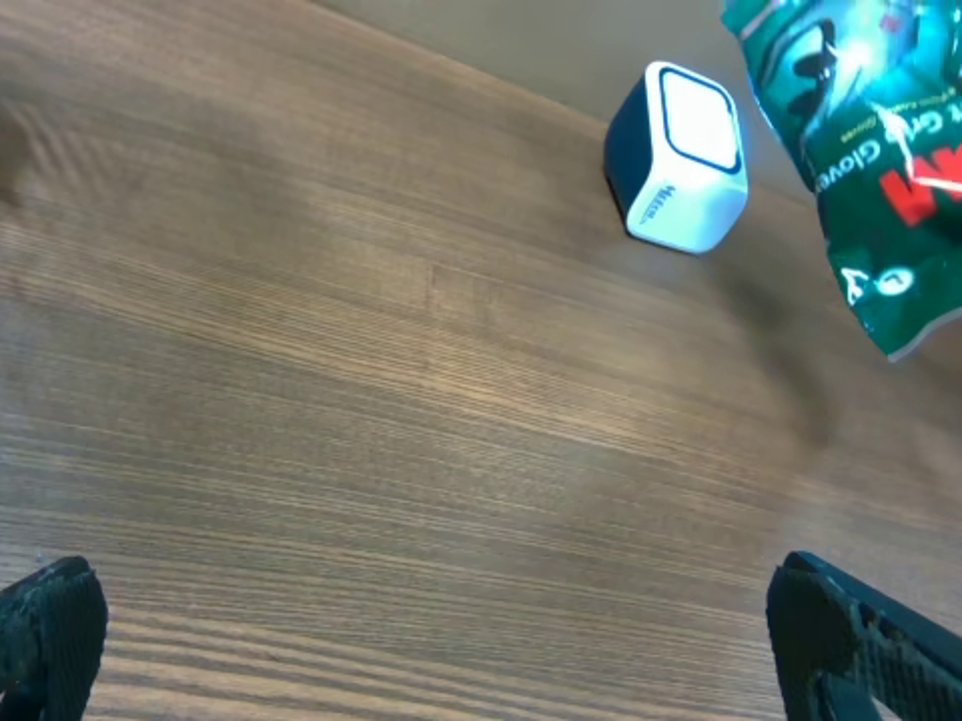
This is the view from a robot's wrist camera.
**Determine the physical width of the scanner. A rough figure will do.**
Just about 102 mm.

**farther from camera: the packet or the scanner?**
The scanner is more distant.

